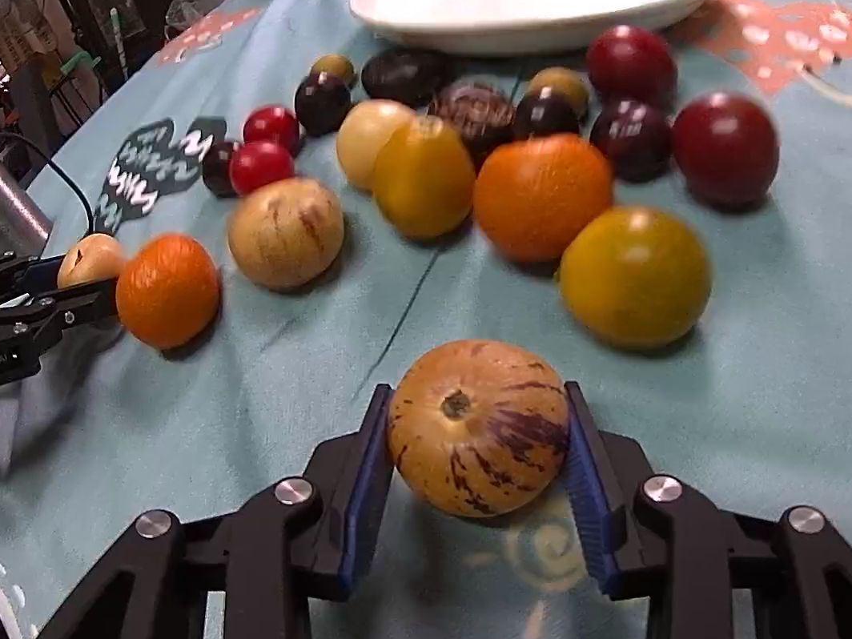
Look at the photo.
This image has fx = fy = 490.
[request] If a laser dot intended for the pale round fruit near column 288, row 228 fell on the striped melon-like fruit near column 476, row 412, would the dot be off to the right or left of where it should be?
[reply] right
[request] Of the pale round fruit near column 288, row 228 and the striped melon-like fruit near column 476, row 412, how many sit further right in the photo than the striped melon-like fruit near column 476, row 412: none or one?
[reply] none
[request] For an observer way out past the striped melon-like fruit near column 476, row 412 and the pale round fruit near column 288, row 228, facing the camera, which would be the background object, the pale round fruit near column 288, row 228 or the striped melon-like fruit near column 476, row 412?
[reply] the striped melon-like fruit
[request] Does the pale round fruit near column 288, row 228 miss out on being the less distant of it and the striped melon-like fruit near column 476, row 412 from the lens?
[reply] yes
